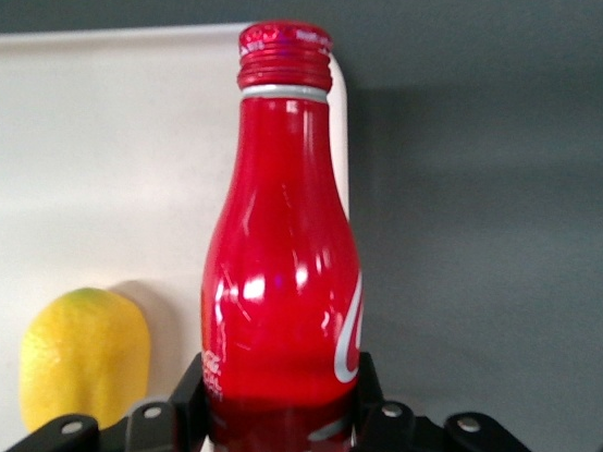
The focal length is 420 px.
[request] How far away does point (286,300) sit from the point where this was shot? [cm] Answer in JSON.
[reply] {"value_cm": 10.9}
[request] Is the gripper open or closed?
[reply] The gripper's fingers are apart, on either side of the red bottle.
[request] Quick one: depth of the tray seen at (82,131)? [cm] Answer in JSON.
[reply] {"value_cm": 20.8}
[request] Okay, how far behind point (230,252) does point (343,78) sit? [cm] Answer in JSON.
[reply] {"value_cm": 8.5}
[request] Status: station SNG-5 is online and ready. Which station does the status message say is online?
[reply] SNG-5
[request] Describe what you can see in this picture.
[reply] A shiny red bottle with a red cap is between black gripper fingers, with a yellow lemon-like fruit on a white tray to the left and a plain grey surface around it.
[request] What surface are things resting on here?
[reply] A white tray on a grey surface
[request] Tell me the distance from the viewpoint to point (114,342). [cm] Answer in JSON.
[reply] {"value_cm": 18.6}
